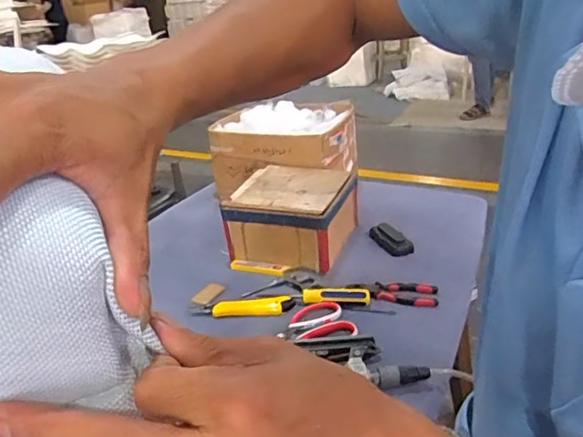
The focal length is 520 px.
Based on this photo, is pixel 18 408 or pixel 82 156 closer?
pixel 18 408

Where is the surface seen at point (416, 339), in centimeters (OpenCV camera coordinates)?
(19.5, 18.9, 80.9)

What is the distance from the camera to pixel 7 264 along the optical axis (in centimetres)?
19.1

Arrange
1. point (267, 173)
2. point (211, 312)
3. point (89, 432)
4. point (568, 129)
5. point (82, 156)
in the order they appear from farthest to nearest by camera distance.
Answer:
point (267, 173), point (211, 312), point (568, 129), point (82, 156), point (89, 432)

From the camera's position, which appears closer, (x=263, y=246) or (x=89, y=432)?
(x=89, y=432)

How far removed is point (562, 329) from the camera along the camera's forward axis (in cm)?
27.3

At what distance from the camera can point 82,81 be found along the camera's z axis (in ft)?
0.791

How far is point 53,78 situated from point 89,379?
0.445 feet

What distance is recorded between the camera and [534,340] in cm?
31.5

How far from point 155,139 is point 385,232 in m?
0.882

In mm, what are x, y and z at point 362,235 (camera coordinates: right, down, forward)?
(153, 37, 1114)

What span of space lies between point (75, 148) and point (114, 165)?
1.9cm

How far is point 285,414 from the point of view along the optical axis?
0.197 metres

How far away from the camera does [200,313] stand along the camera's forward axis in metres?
0.894

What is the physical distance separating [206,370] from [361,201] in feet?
3.448

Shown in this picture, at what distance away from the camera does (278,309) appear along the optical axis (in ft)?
2.902

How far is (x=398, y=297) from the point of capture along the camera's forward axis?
2.980ft

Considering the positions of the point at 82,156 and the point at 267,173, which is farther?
the point at 267,173

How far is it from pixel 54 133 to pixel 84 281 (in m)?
0.062

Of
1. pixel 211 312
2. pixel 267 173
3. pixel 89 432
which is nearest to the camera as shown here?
pixel 89 432

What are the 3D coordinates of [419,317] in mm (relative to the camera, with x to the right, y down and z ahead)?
(213, 165, 862)

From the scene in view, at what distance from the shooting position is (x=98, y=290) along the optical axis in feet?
0.695

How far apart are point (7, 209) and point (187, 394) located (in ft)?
0.326
